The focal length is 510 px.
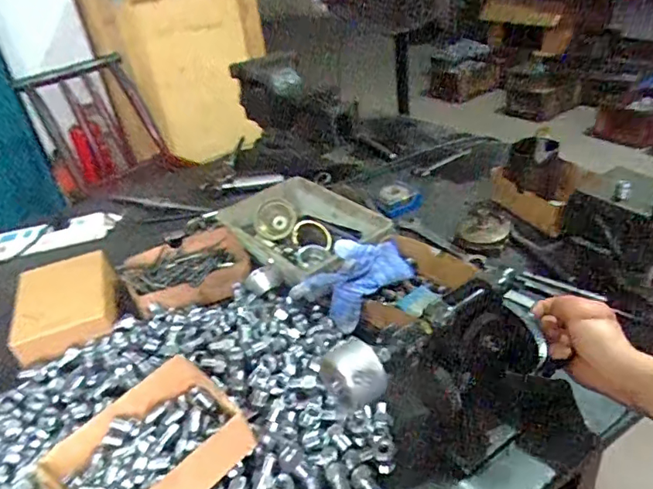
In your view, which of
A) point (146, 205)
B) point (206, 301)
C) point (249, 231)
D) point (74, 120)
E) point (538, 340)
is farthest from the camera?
point (74, 120)

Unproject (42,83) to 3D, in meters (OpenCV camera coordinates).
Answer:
(-0.995, -0.566, 1.803)

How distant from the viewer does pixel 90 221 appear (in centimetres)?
97.6

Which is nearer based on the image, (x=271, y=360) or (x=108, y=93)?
(x=271, y=360)

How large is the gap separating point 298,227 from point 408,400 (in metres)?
0.36

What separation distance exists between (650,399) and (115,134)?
6.393 ft

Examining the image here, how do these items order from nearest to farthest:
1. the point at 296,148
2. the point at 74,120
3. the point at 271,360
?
1. the point at 271,360
2. the point at 296,148
3. the point at 74,120

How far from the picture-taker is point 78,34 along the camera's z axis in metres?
2.14

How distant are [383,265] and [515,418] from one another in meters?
0.26

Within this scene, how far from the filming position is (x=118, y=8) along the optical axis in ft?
6.63

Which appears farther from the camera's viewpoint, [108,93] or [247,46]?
[247,46]

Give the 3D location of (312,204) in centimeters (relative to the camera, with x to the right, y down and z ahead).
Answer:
(-2.5, -7.0, 90.1)

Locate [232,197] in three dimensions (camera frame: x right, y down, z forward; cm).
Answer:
(-19.6, -9.8, 107.2)

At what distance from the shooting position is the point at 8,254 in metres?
0.92

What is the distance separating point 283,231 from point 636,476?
0.87 metres

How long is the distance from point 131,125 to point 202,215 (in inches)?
49.74

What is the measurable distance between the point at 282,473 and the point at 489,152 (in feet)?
2.53

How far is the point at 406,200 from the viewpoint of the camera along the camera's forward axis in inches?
36.74

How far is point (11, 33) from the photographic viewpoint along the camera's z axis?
219.6 cm

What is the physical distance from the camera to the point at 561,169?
2.817ft

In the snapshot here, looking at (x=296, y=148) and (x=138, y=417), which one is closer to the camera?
(x=138, y=417)

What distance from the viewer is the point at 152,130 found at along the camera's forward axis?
1971 mm

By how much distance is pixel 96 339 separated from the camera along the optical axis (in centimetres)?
66.5
